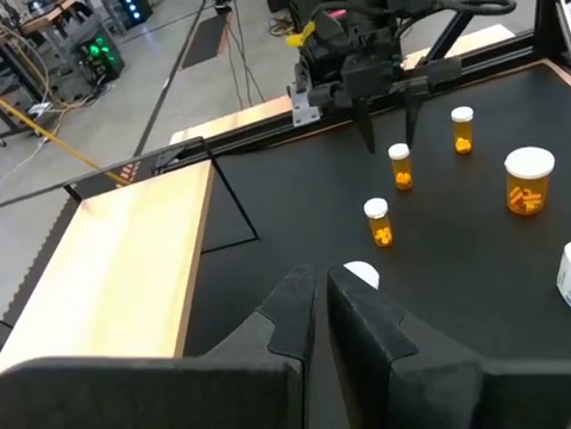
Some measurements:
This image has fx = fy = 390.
**Tell me the distance from the camera to pixel (73, 136). No need to be exact.**
Around 3.5 m.

**Tell me the distance from the camera to pixel (38, 348). No need to be exact.**
Around 0.3 m.

**How far away does pixel (211, 86) sit from the point where this was shot? No need to be exact.**
Around 3.2 m.

**How far is pixel (193, 67) from me, looking through this camera? No need to be exact.**
Around 3.7 m.

**Could you tell me how far apart pixel (193, 67) and pixel (556, 227) really are? No need to be exact.**
Around 3.8 m.

